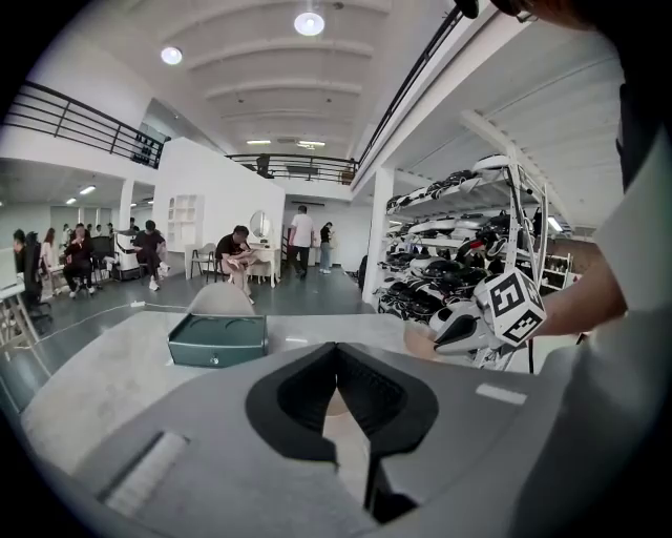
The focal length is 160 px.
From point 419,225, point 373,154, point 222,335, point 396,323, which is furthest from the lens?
point 373,154

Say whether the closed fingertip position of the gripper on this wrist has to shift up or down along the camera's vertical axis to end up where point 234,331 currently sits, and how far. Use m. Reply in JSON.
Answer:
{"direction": "down", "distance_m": 0.124}

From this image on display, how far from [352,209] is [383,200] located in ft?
10.960

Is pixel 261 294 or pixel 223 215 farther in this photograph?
pixel 223 215

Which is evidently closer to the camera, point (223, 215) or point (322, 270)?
point (223, 215)

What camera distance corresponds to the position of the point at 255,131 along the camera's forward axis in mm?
5811

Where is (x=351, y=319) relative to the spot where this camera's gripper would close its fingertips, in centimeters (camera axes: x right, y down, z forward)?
(6.4, 18.6, 55.4)

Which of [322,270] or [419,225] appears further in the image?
[322,270]

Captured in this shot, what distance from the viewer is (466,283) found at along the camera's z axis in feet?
3.365

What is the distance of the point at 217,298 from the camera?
685mm

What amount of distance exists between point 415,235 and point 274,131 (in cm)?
838.0

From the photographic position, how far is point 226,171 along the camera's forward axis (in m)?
2.969

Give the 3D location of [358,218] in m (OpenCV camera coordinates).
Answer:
(0.899, -1.763, 5.779)

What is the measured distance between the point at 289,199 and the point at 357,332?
5751mm

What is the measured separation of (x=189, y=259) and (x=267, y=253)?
1887mm

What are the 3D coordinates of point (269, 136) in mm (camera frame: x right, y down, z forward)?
(-3245, -6422, 6274)

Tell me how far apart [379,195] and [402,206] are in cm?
82.1

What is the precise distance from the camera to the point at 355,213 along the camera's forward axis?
18.817 ft

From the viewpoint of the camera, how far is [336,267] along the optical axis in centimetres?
600.9

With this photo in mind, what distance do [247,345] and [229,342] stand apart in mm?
47

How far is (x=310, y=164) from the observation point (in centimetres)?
486.8

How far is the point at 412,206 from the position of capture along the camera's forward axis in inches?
67.26

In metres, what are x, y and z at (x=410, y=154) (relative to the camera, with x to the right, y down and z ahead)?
(1.258, -1.837, 2.188)

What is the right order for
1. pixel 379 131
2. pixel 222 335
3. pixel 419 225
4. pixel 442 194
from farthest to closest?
pixel 379 131
pixel 419 225
pixel 442 194
pixel 222 335

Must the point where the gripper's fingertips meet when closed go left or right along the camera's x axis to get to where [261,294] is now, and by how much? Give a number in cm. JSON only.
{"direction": "left", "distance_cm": 133.2}

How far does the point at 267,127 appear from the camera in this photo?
5612mm

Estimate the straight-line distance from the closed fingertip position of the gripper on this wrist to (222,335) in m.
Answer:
0.392
